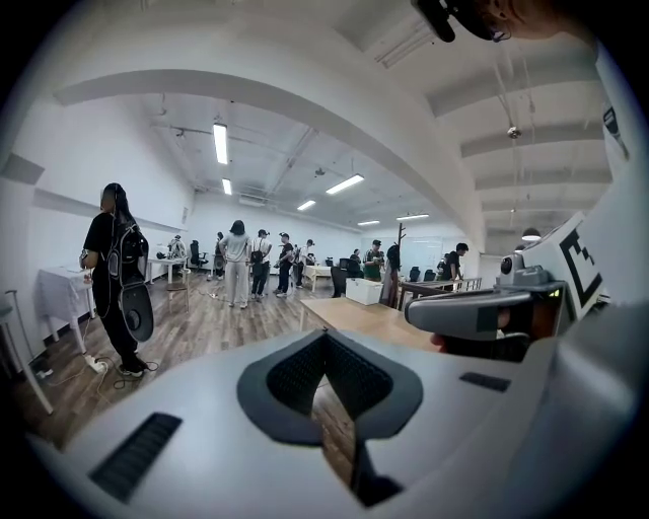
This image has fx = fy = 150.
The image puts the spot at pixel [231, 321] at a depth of 6.8 feet.
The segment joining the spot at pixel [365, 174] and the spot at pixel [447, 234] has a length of 12.2 feet.
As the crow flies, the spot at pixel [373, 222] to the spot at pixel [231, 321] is 19.6 feet.
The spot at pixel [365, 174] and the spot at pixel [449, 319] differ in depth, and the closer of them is the spot at pixel [449, 319].
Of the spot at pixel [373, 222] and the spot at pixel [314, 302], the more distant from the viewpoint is the spot at pixel [373, 222].
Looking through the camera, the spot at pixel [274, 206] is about 18.4 feet away.
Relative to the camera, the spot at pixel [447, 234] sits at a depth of 15.1 feet.
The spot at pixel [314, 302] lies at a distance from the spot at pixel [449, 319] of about 4.5 feet.
